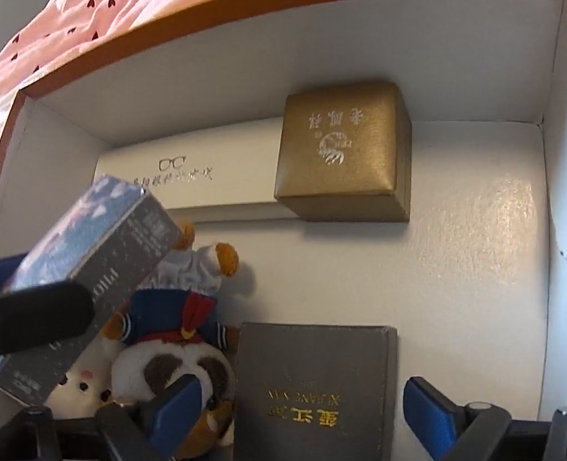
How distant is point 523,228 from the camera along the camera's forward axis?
0.180m

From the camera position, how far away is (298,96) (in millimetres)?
204

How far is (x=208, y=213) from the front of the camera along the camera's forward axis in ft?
0.786

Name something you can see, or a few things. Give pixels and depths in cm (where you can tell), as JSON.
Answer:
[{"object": "long white glasses case", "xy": [201, 178]}, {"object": "gold box", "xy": [344, 150], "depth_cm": 18.5}]

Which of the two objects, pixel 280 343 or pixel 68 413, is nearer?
pixel 280 343

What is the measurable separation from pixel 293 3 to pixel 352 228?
0.120 metres

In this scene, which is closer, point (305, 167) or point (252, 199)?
point (305, 167)

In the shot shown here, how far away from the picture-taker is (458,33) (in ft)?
0.468

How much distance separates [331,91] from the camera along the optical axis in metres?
0.196

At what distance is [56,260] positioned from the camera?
132 mm

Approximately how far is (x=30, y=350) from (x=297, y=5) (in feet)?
0.512

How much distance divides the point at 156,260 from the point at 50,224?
0.517 feet

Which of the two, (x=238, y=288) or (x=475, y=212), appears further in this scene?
(x=238, y=288)

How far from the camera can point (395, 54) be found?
6.54 inches

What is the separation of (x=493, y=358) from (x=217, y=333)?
14.5cm

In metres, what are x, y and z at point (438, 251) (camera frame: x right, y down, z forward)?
(0.077, 0.009, 0.196)

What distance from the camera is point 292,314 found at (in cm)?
22.0

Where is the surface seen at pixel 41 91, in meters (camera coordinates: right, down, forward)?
(-0.150, -0.091, 0.217)
